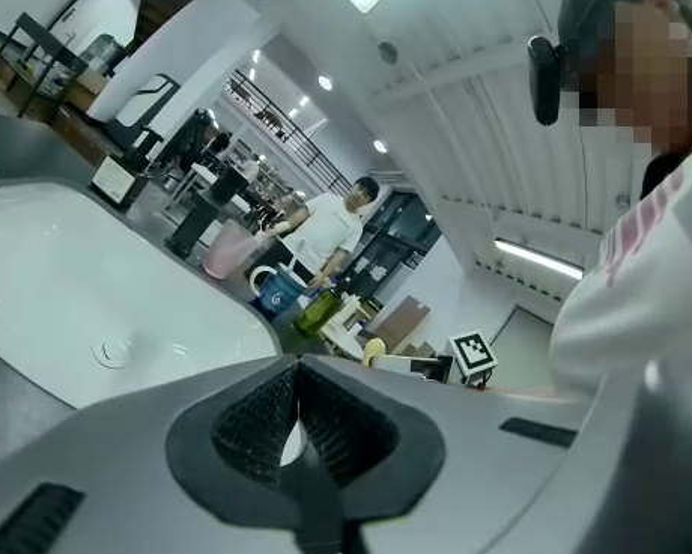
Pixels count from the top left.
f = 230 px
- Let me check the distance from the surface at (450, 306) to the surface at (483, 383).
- ~444.8 cm
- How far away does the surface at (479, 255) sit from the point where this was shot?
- ~398.8 cm
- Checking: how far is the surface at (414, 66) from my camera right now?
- ~158.3 cm
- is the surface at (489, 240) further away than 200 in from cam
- no
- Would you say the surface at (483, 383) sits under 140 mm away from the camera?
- no
